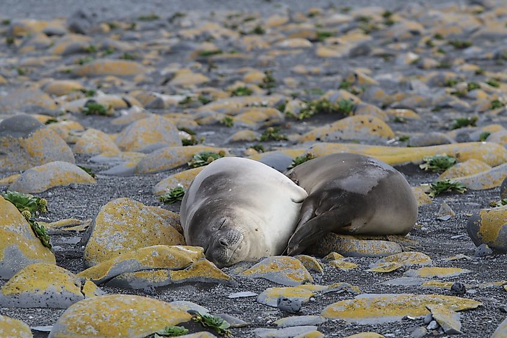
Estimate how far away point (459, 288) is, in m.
8.297
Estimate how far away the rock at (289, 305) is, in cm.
803.9
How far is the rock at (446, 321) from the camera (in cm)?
725.8
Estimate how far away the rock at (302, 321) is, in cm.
766.8
